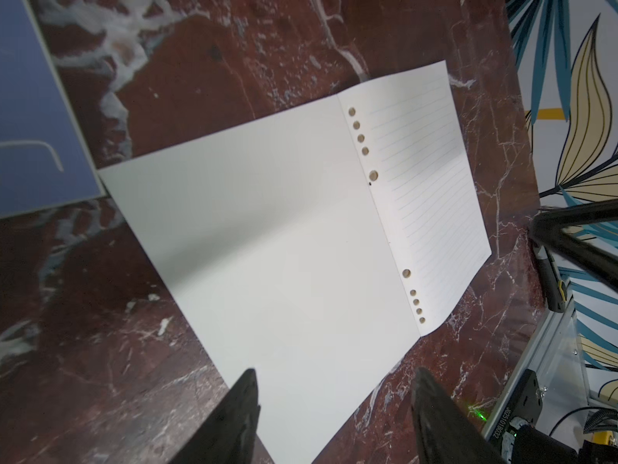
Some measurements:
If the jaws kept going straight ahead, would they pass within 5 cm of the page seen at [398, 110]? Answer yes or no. no
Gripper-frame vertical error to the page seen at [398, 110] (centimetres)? up by 7.3
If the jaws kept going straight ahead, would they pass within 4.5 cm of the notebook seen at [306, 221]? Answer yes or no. yes
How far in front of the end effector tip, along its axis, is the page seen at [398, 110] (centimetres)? 18.8
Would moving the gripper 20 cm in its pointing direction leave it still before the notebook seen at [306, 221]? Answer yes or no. no
